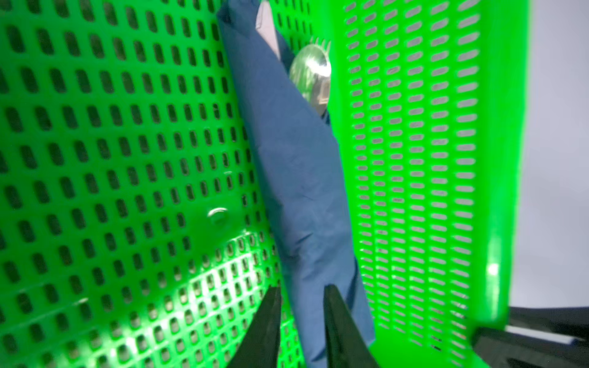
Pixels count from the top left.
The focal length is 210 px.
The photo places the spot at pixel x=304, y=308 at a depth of twelve centimetres.
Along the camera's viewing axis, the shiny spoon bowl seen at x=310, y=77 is twelve centimetres out.
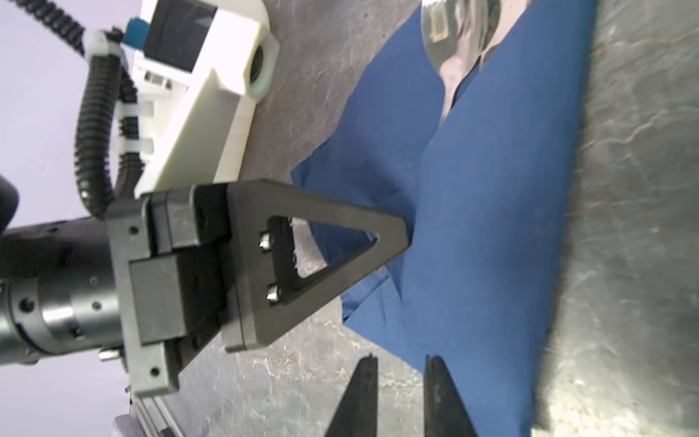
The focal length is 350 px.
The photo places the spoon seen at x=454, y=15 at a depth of fourteen centimetres.
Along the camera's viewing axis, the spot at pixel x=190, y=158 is sixteen centimetres out.
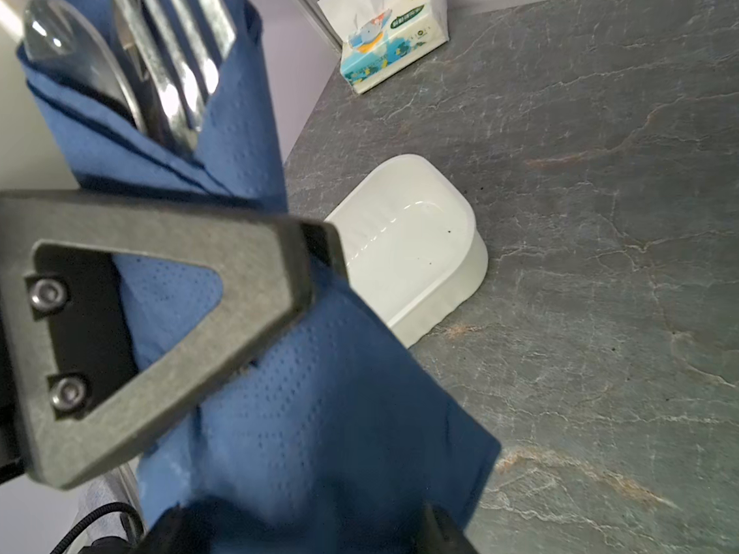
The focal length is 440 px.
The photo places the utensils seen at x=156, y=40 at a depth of eight centimetres.
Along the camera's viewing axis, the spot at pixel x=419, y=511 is nine centimetres out.
